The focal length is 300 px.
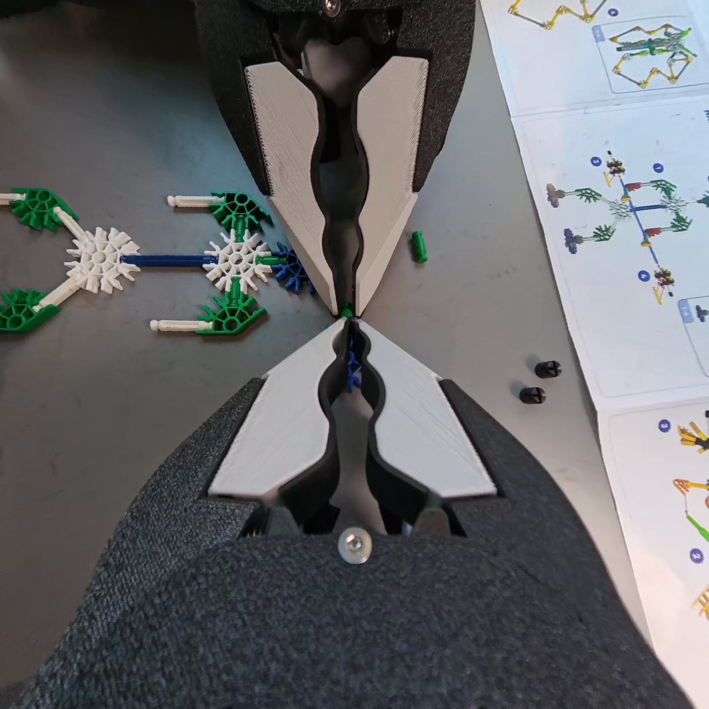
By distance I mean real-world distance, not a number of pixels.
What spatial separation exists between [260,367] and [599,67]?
0.961ft

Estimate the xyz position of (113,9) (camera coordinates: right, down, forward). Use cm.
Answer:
(-16.5, -23.7, 20.4)

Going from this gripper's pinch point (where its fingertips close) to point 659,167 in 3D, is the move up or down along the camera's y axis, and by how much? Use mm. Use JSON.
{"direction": "up", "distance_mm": 102}

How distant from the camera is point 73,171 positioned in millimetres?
182

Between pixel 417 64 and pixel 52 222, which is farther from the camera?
pixel 52 222

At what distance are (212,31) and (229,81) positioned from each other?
0.013m

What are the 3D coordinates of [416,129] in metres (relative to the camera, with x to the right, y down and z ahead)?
(0.023, -0.085, 0.112)

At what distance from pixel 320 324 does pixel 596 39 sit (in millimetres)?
270

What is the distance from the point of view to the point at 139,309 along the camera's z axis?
6.57 inches

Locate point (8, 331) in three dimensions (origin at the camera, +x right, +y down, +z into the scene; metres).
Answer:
(-0.187, -0.012, 0.161)

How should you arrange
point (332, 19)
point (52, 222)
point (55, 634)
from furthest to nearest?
point (52, 222), point (55, 634), point (332, 19)

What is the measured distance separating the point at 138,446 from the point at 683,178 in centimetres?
35.2

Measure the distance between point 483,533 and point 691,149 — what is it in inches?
11.00

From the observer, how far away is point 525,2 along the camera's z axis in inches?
8.15

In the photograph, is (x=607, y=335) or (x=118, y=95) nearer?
(x=607, y=335)

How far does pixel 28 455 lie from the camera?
15.2 centimetres

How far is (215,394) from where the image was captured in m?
0.159

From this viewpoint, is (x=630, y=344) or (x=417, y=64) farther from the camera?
(x=630, y=344)

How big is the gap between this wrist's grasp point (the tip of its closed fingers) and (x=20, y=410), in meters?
0.181

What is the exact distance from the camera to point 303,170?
0.393 feet

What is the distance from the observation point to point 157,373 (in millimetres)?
161

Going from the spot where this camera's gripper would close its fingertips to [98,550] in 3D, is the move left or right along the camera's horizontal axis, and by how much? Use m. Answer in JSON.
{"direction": "left", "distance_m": 0.125}

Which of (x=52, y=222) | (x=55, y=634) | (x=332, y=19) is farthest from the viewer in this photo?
(x=52, y=222)

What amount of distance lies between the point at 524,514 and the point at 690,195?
0.246 metres

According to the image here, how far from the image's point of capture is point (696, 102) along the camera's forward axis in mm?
192

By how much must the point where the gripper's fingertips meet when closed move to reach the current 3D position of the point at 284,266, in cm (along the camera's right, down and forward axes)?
(-3.9, -3.5, 1.3)

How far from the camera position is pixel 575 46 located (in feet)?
0.657
